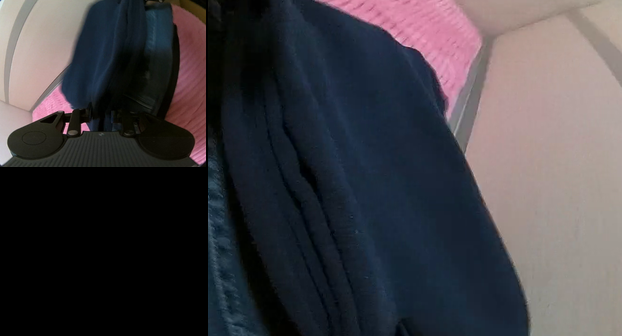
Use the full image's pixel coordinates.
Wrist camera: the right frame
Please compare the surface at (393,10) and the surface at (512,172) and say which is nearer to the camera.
the surface at (512,172)
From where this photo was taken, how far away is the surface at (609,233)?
~291 millimeters
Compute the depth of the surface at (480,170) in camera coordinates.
~505 millimeters
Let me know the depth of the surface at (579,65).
~625 millimeters
